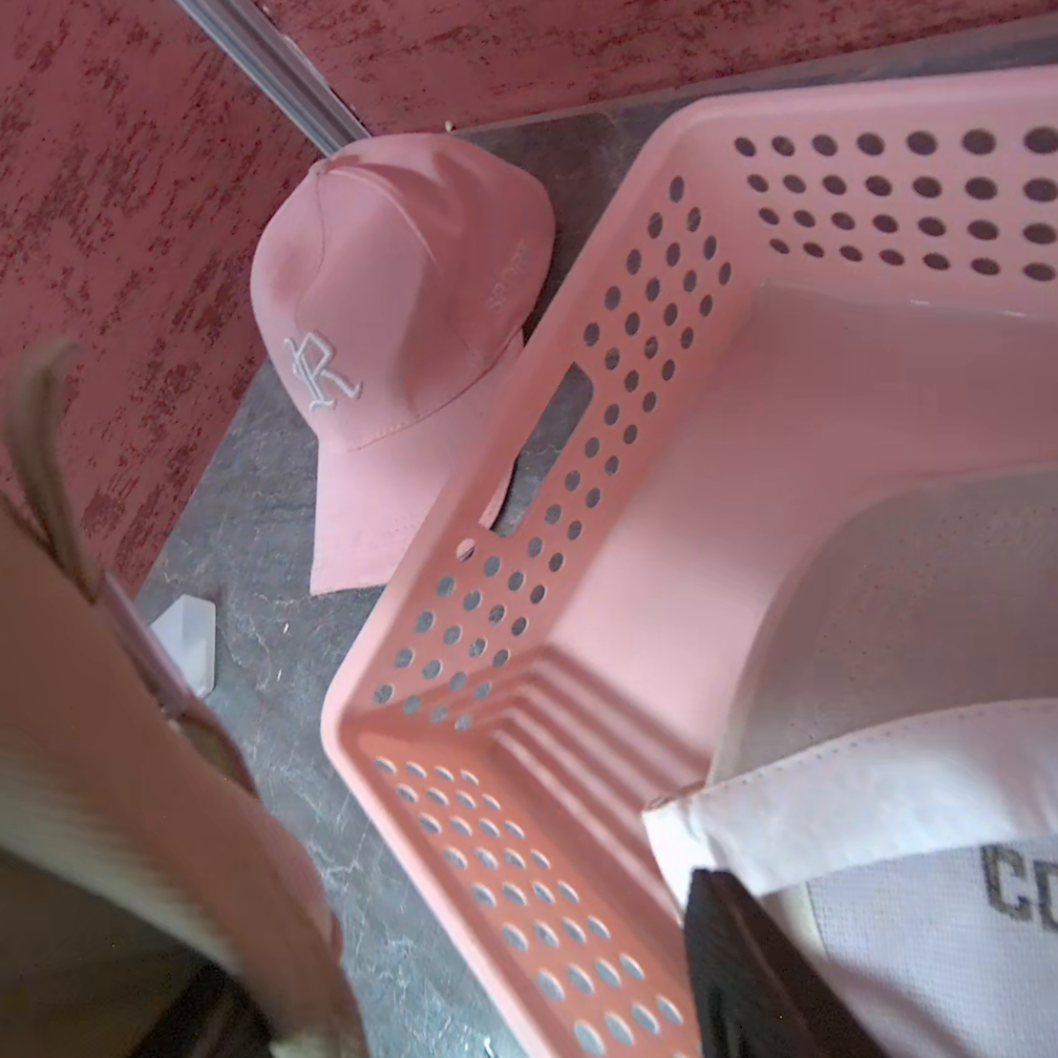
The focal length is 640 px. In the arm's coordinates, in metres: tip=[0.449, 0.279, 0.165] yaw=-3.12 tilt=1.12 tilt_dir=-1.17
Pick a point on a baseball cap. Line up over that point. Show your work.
Baseball cap: pixel (403, 254)
Going straight down, the gripper lands at: (789, 933)
Error right in the picture ~ -0.104 m
Error up in the picture ~ 0.280 m
Picture right, in the arm's axes = (cos(yaw), sin(yaw)) = (cos(-3.12), sin(-3.12)) = (-1.000, -0.022)
Picture up, in the arm's axes = (-sin(yaw), cos(yaw)) = (0.022, -1.000)
Move = error right * picture right + error up * picture up = -0.104 * (-1.000, -0.022) + 0.280 * (0.022, -1.000) = (0.110, -0.278) m
Goal = tip + move = (0.449, 0.279) + (0.110, -0.278) = (0.559, 0.001) m
Distance to move = sqrt(0.110**2 + (-0.278)**2) = 0.299 m
Lined up already (within 0.02 m)? 0.299 >= 0.02, so no
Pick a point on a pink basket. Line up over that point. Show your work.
Pink basket: pixel (893, 285)
Going straight down, the gripper lands at: (789, 933)
Error right in the picture ~ 0.083 m
Error up in the picture ~ 0.192 m
Picture right, in the arm's axes = (cos(yaw), sin(yaw)) = (cos(-3.12), sin(-3.12)) = (-1.000, -0.022)
Picture up, in the arm's axes = (-sin(yaw), cos(yaw)) = (0.022, -1.000)
Move = error right * picture right + error up * picture up = 0.083 * (-1.000, -0.022) + 0.192 * (0.022, -1.000) = (-0.079, -0.194) m
Goal = tip + move = (0.449, 0.279) + (-0.079, -0.194) = (0.370, 0.085) m
Distance to move = sqrt((-0.079)**2 + (-0.194)**2) = 0.209 m
Lined up already (within 0.02 m)? 0.209 >= 0.02, so no
